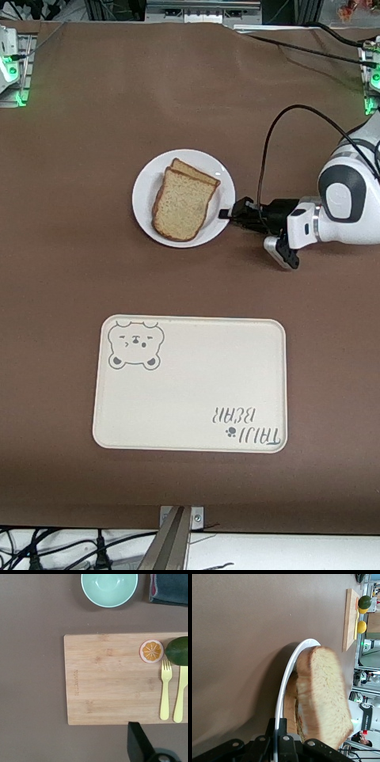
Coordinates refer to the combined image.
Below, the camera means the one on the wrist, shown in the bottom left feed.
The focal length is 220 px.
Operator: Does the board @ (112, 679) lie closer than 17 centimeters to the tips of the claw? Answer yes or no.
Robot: No
